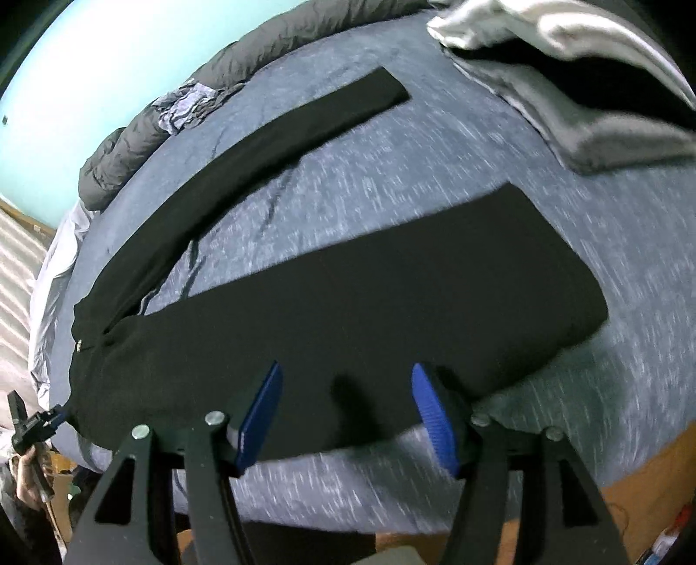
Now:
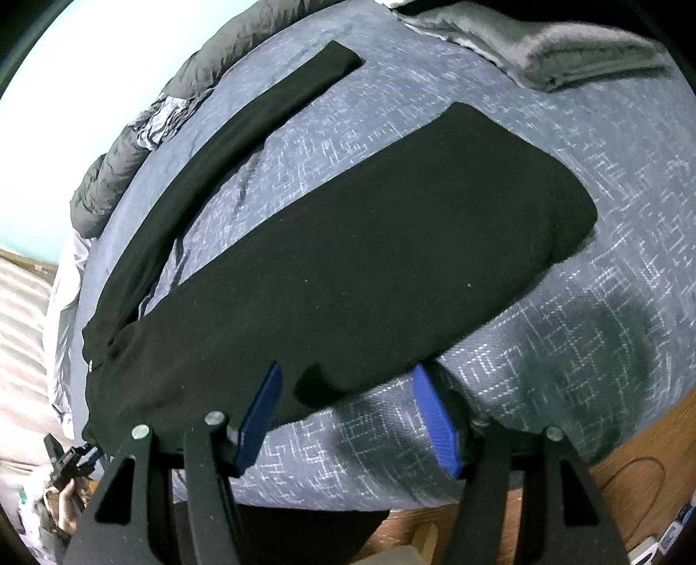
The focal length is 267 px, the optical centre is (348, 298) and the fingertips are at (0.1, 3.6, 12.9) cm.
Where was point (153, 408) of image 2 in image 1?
[152, 408]
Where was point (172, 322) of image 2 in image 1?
[183, 331]
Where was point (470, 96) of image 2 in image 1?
[516, 168]
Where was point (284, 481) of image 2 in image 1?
[297, 505]
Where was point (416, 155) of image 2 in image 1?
[464, 229]
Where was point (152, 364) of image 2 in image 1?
[155, 366]
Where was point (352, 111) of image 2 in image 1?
[396, 153]
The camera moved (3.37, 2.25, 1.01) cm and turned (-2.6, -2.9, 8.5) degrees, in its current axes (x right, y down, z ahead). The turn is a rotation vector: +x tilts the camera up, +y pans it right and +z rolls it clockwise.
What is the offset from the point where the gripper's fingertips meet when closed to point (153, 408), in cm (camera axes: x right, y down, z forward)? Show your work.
Same point in image 1: (152, 408)
Lens distortion: too large to triangulate
Depth by eye ≈ 22.0 cm
Right of the camera ≈ -21.7 cm
Down from the camera ≈ 12.3 cm
Offset = (right, down, depth) - fingertips = (-21.7, 12.3, 22.0) - (0.1, 3.6, 12.9) = (-21.8, 8.7, 9.1) cm
Between the fingers? no
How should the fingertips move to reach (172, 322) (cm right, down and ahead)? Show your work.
Same point in image 1: (183, 331)
Lens distortion: too large to triangulate
Depth by eye ≈ 24.5 cm
Right of the camera ≈ -19.1 cm
Down from the camera ≈ 2.7 cm
Offset = (right, down, depth) - fingertips = (-19.1, 2.7, 24.5) - (0.1, 3.6, 12.9) = (-19.2, -0.9, 11.6) cm
Between the fingers? no
